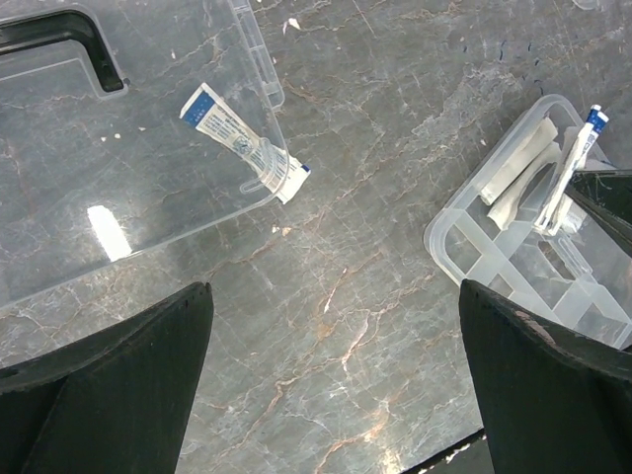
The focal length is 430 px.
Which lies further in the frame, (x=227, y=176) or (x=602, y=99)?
(x=602, y=99)

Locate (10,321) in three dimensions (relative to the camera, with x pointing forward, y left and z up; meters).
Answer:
(0.240, 0.166, -0.046)

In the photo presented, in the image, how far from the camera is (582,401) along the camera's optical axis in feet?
0.24

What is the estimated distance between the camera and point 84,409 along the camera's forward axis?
0.08 metres

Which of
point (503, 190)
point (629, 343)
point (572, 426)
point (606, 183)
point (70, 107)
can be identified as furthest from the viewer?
point (629, 343)

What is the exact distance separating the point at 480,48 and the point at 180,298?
28.4 cm

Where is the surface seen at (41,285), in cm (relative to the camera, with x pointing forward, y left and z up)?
(24.2, 15.0, -2.7)

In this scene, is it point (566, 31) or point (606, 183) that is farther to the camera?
point (566, 31)

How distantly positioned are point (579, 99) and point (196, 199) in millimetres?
309

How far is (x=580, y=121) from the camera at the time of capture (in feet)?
1.00

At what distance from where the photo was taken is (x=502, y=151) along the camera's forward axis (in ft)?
0.96

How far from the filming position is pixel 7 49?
204 millimetres

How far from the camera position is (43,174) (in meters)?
0.24

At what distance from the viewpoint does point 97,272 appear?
24.9 cm

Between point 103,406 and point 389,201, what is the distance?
0.24 m

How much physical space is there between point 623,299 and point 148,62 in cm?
42.7

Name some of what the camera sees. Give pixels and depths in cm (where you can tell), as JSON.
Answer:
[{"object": "thin blue-and-white packet", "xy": [578, 148], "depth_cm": 26.8}, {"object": "clear lid", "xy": [62, 197]}, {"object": "sachet", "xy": [245, 158], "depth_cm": 26.1}]

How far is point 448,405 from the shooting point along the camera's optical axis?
1.083 feet
